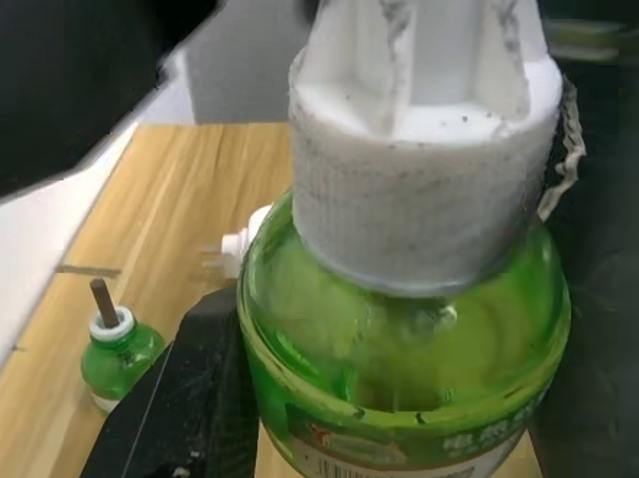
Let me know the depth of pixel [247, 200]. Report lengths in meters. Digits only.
0.463

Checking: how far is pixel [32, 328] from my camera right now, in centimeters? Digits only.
35.4

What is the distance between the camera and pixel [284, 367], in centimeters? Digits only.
6.5

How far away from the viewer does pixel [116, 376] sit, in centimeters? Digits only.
28.4

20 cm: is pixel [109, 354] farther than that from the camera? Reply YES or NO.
YES.

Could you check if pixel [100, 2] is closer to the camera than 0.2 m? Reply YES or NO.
YES.

